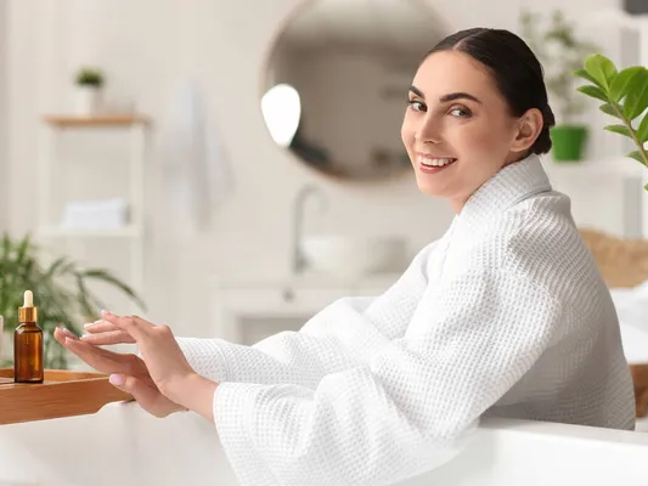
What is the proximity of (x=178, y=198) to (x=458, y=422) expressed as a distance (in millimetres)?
3550

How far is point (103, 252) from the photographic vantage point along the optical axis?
4.63 meters

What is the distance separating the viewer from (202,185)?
4.56 metres

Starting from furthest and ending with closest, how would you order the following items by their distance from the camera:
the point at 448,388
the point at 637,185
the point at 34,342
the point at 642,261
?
1. the point at 637,185
2. the point at 642,261
3. the point at 34,342
4. the point at 448,388

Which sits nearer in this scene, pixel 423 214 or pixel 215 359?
pixel 215 359

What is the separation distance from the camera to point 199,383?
1238mm

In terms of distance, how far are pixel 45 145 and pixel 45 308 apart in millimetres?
2340

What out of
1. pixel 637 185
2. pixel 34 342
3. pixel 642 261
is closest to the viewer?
pixel 34 342

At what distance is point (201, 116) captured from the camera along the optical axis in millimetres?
4572

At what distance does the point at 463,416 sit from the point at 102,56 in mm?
3811

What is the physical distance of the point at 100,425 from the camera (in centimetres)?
141

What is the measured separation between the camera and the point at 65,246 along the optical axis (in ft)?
15.1

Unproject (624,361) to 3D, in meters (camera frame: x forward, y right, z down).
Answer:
(1.41, 0.39, 0.16)

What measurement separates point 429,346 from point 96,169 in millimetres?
3668

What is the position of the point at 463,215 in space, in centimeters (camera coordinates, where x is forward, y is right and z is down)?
(140, 18, -4)

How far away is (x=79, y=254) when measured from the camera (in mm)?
4633

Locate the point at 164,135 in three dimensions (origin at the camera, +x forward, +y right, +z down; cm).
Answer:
(458, -67, -46)

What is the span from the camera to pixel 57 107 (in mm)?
4681

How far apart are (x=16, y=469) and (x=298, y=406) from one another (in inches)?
18.1

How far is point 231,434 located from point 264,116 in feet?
11.2

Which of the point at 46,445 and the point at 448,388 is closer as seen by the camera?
the point at 448,388

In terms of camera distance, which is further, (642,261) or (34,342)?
(642,261)

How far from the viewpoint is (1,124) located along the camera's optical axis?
4213mm
